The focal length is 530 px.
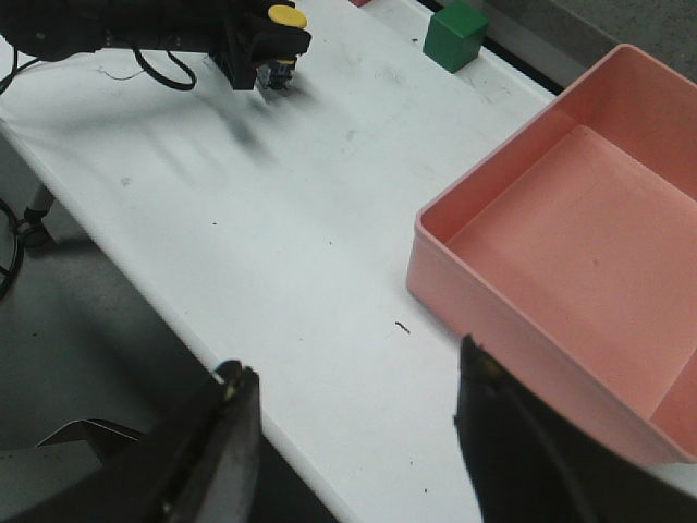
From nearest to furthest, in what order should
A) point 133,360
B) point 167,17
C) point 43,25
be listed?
point 43,25, point 167,17, point 133,360

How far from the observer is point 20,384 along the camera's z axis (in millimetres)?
1171

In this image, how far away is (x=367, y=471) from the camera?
39.6 centimetres

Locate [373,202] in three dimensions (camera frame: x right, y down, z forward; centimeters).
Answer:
(2.7, -4.5, 52.1)

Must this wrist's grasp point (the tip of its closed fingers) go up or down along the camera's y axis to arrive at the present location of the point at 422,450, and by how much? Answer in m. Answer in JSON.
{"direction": "down", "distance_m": 0.120}

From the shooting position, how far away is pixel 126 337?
1243 millimetres

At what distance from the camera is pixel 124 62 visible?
578 mm

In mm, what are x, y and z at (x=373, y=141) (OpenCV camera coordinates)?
(29, -112, 560)

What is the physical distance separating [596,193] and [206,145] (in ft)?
1.292

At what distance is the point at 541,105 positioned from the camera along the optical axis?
60.8 cm

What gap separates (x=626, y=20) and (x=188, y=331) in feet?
1.702

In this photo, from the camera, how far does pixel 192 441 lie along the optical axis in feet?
0.262

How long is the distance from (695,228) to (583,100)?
0.169m

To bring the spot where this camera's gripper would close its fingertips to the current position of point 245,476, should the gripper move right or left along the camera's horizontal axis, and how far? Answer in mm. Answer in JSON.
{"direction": "left", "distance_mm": 22}

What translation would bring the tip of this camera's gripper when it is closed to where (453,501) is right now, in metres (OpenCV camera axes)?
(0.075, 0.151, 0.275)

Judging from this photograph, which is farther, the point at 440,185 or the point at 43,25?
the point at 440,185

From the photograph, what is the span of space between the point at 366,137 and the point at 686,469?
0.402 metres

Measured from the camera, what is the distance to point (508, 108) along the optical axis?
0.601 meters

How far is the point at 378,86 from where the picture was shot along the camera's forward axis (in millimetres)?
600

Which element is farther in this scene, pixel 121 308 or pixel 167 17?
pixel 121 308

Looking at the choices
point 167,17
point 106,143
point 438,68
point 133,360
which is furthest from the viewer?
point 133,360

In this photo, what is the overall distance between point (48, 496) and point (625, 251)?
29.51 inches

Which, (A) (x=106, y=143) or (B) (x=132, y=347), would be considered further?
(B) (x=132, y=347)

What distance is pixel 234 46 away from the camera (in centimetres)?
46.6

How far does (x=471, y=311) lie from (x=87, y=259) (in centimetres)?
117.8

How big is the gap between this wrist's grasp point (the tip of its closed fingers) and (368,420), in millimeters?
315

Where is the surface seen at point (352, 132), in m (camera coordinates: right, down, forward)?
(0.007, -0.122, 0.563)
